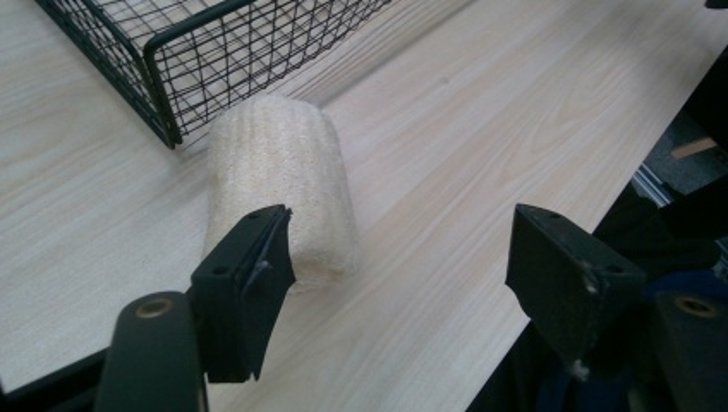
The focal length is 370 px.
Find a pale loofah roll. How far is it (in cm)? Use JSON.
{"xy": [277, 163], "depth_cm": 14.7}
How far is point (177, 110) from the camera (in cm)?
20.1
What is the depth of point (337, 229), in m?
0.146
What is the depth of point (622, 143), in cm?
30.3
